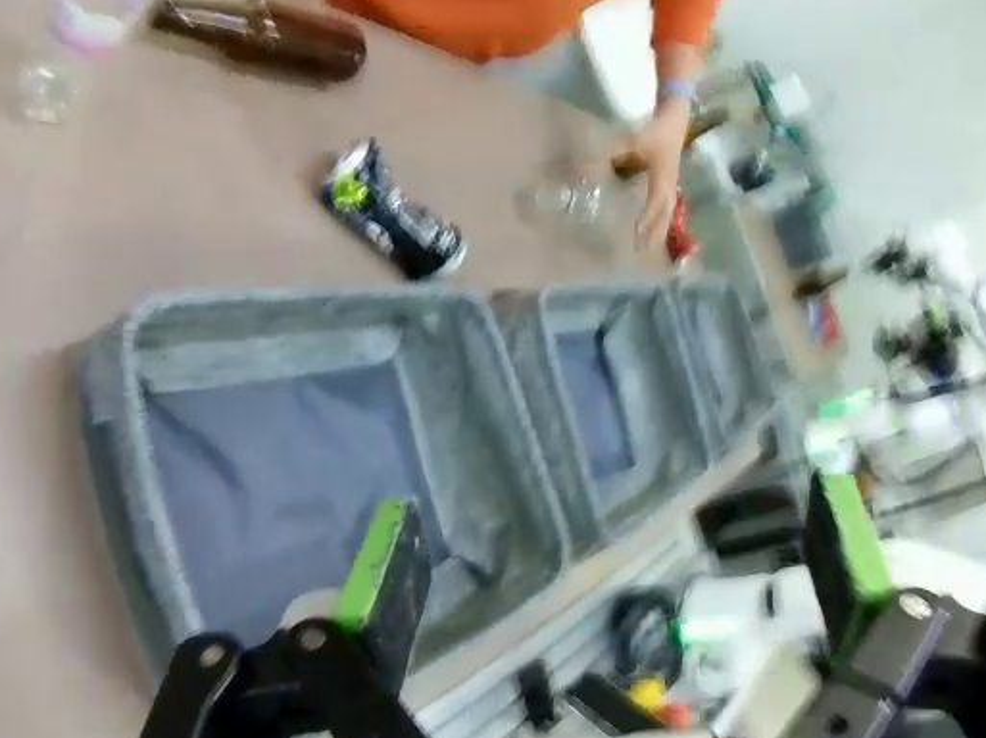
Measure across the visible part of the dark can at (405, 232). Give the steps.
Actual span ≈ 12.4 cm
Edges: (337, 160), (445, 273)
Span in the image = √((445 - 337)² + (273 - 160)²) = 156 px
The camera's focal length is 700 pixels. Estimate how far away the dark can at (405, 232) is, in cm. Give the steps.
Distance = focal length × actual span / span in the image = 700 × 12.4 / 156 = 55.6 cm
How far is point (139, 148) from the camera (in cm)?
41.2
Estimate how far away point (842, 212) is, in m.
3.172
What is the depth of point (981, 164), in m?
2.724
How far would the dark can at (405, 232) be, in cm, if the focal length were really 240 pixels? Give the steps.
Distance = focal length × actual span / span in the image = 240 × 12.4 / 156 = 19.1 cm
